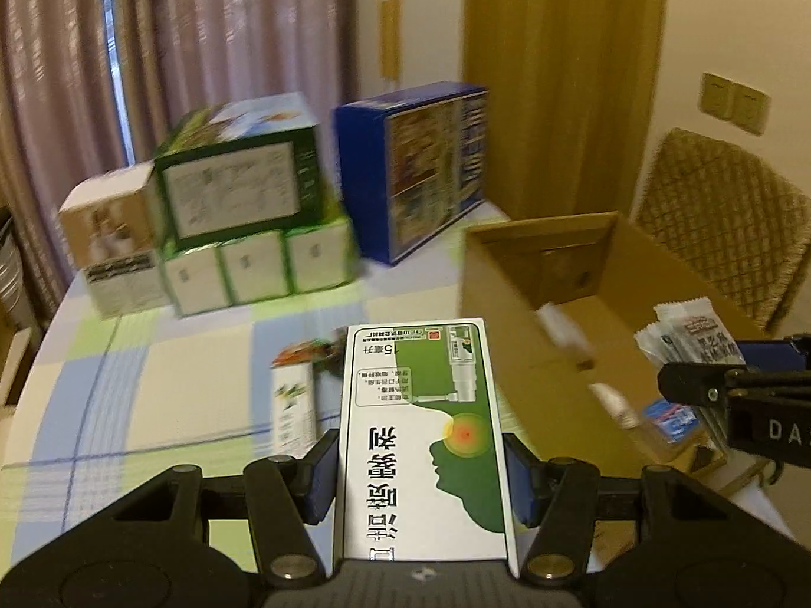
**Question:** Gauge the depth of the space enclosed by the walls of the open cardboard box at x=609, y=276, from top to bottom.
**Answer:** about 12.7 centimeters

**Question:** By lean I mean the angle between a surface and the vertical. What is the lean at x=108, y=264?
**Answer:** about 1 degree

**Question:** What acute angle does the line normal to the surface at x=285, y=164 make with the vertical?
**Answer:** about 89 degrees

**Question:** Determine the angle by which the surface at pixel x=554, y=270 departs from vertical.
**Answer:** about 0 degrees

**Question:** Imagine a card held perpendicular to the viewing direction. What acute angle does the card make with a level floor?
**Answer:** about 52 degrees

